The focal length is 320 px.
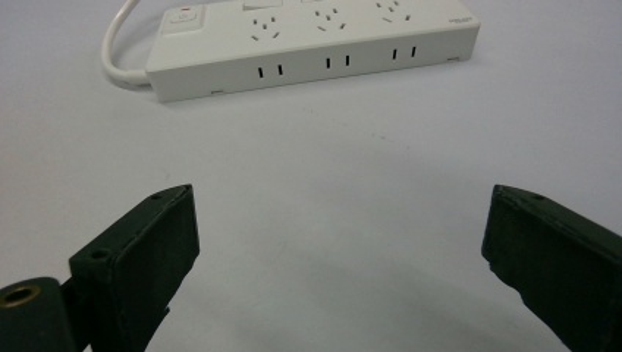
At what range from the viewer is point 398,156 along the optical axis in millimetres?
166

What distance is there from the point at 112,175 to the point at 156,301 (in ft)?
0.42

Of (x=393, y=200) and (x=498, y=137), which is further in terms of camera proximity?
(x=498, y=137)

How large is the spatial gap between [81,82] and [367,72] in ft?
0.68

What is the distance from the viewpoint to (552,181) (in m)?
0.15

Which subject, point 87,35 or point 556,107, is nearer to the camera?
point 556,107

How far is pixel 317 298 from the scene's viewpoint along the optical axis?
12.3cm

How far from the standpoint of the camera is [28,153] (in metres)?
0.19

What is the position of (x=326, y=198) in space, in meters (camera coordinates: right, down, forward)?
(0.008, 0.010, 0.152)

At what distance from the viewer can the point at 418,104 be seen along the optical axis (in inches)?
7.49

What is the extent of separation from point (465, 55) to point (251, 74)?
143 millimetres

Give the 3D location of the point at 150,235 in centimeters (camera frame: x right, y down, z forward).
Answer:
(-3.5, 1.3, 7.0)

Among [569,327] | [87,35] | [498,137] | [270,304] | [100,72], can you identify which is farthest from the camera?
[87,35]

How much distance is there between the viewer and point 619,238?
0.06 metres

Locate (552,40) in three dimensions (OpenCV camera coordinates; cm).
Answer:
(17.2, -9.7, 22.4)

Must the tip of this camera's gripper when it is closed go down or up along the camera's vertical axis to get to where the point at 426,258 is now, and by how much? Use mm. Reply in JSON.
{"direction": "down", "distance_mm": 25}

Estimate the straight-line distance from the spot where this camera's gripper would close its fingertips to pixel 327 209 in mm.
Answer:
37

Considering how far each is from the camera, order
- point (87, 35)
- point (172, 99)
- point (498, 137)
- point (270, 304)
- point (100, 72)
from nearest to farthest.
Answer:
point (270, 304) → point (498, 137) → point (172, 99) → point (100, 72) → point (87, 35)

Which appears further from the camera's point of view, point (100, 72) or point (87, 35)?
point (87, 35)

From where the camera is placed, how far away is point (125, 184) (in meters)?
0.17

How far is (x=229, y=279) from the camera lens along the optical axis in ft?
0.43

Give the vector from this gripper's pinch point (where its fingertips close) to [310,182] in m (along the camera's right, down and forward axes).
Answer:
(-0.009, -0.005, 0.047)

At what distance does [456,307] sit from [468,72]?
15.5 centimetres

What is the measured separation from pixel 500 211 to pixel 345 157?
92 mm

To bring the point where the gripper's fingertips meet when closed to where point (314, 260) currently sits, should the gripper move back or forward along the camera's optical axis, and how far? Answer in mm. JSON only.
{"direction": "forward", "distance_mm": 21}

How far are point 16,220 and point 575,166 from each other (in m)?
0.28

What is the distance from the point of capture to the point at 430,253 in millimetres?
131
